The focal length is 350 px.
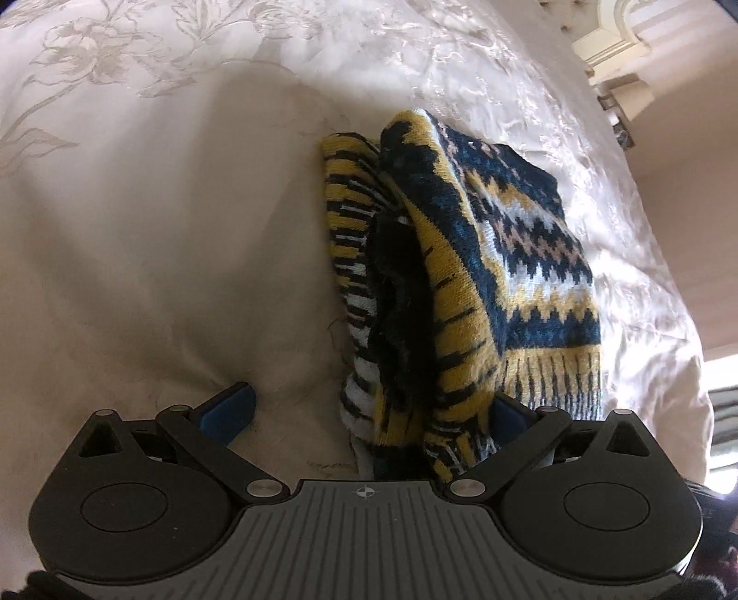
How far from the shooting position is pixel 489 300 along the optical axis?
0.126 meters

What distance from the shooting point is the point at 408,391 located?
4.81 inches

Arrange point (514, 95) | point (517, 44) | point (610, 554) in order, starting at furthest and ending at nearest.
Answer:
point (517, 44)
point (514, 95)
point (610, 554)

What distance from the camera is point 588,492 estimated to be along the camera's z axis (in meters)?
0.051

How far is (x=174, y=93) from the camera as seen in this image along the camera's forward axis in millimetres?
108

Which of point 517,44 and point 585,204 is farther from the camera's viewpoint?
point 517,44

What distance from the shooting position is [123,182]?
0.307ft

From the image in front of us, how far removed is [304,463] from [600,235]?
48.8 centimetres

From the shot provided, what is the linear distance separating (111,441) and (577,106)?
3.599ft

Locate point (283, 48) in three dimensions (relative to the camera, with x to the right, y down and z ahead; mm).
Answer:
(-45, -142, 143)

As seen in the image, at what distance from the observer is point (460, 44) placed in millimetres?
299

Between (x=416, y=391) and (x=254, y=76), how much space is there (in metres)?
0.161

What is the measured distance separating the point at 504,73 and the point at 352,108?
0.341 meters

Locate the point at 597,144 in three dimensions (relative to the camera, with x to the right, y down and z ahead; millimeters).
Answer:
(635, -449, 700)

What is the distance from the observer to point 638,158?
4.944ft

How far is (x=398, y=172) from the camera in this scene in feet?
0.438

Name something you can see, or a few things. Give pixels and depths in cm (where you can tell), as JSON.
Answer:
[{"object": "folded knit sweater", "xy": [485, 277], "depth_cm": 12.7}, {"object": "embroidered bedspread", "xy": [139, 208]}]

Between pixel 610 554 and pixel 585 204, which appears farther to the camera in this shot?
pixel 585 204
